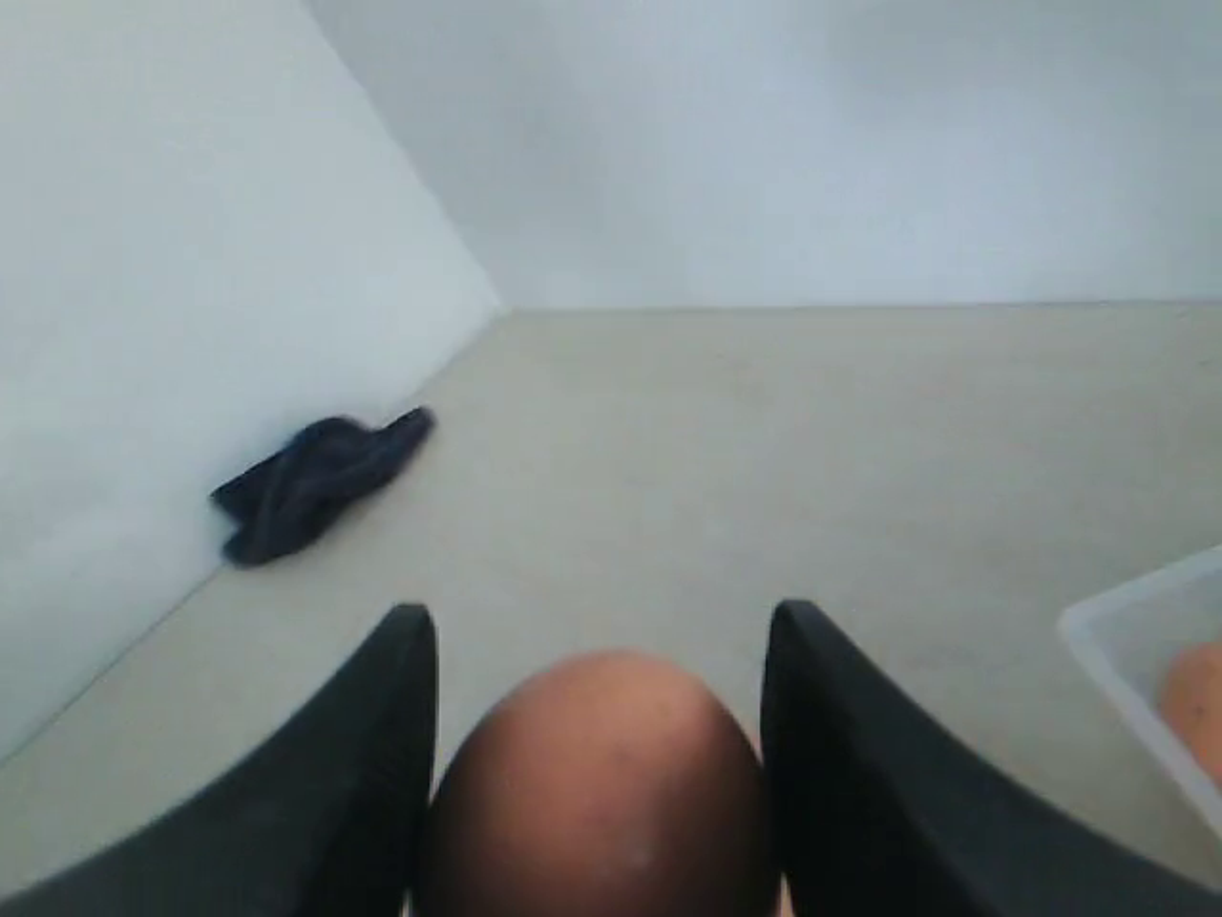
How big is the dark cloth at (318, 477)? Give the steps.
True size: about 20.2 cm
Edges: (226, 542), (422, 406)
Size in the image = sqrt((422 - 226)^2 + (542 - 406)^2) = 239 px
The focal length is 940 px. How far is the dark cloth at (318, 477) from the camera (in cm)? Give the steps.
Distance from the camera = focal length * true size / size in the image = 940 * 20.2 / 239 = 79.4 cm
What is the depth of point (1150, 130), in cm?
45.2
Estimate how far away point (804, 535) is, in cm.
49.9
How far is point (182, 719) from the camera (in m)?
0.656
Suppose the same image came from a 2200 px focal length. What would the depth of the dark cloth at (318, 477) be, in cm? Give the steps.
Distance from the camera = focal length * true size / size in the image = 2200 * 20.2 / 239 = 185.9 cm
